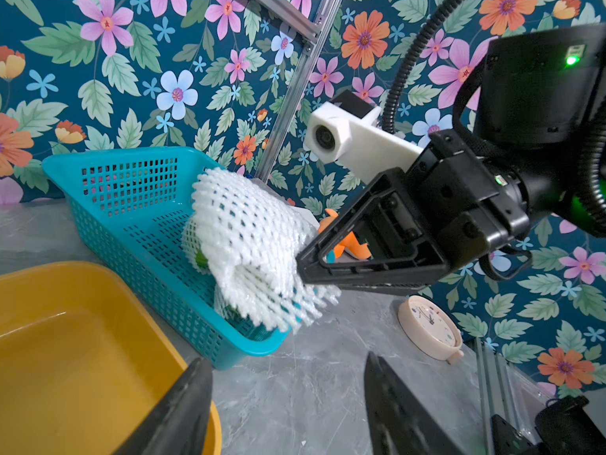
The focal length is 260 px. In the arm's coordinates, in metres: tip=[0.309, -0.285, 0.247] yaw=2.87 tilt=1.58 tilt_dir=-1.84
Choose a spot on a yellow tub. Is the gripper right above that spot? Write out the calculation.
Yellow tub: at (31, 351)
Where the gripper would land: below the picture
Error right in the picture ≈ -0.181 m
Error up in the picture ≈ 0.114 m
Picture right, in the arm's axes = (cos(yaw), sin(yaw)) = (cos(2.87), sin(2.87)) = (-0.963, 0.268)
Picture up, in the arm's axes = (-sin(yaw), cos(yaw)) = (-0.268, -0.963)
Move = error right × picture right + error up × picture up = -0.181 × (-0.963, 0.268) + 0.114 × (-0.268, -0.963) = (0.144, -0.158) m
Target = tip + move = (0.309, -0.285) + (0.144, -0.158) = (0.453, -0.443) m
Distance to move = √(0.144² + (-0.158)²) = 0.214 m
Lined up (within 0.02 m)? 0.214 ≥ 0.02, so no
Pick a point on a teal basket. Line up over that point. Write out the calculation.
Teal basket: at (123, 195)
Where the gripper would land: below the picture
Error right in the picture ≈ -0.221 m
Error up in the picture ≈ 0.331 m
Picture right, in the arm's axes = (cos(yaw), sin(yaw)) = (cos(2.87), sin(2.87)) = (-0.963, 0.268)
Picture up, in the arm's axes = (-sin(yaw), cos(yaw)) = (-0.268, -0.963)
Move = error right × picture right + error up × picture up = -0.221 × (-0.963, 0.268) + 0.331 × (-0.268, -0.963) = (0.124, -0.378) m
Target = tip + move = (0.309, -0.285) + (0.124, -0.378) = (0.433, -0.663) m
Distance to move = √(0.124² + (-0.378)²) = 0.398 m
Already lined up (within 0.02 m)? 0.398 ≥ 0.02, so no
